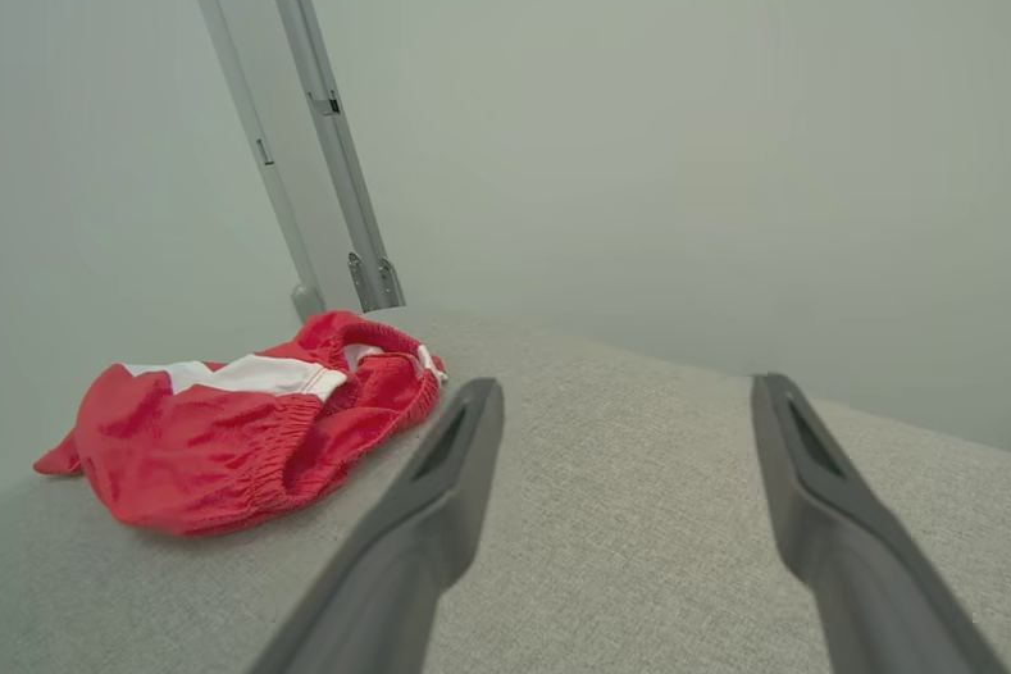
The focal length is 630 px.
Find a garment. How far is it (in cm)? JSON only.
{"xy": [208, 443], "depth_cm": 34.9}
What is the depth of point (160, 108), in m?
0.725
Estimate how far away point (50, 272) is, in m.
0.658
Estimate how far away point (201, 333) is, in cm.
81.2
